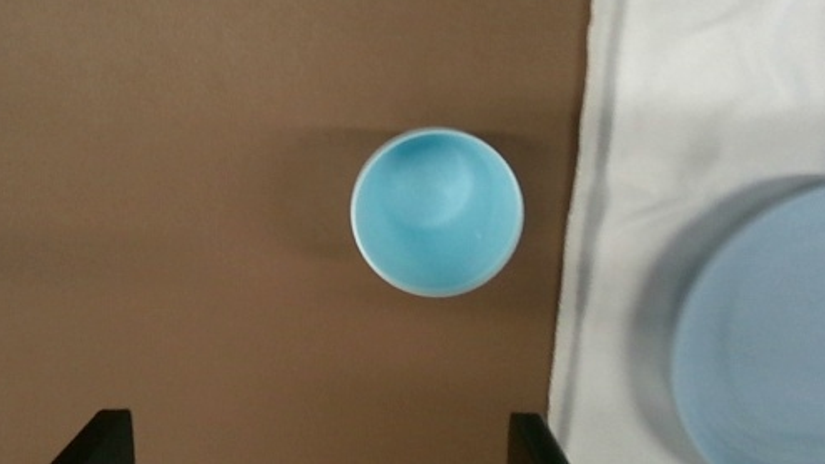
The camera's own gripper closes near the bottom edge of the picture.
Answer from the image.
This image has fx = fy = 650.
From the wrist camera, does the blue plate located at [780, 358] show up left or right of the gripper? right
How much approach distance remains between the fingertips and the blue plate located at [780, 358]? 8.1 inches
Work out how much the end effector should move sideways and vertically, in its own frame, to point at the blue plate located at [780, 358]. right by 10.0 inches, down by 1.7 inches
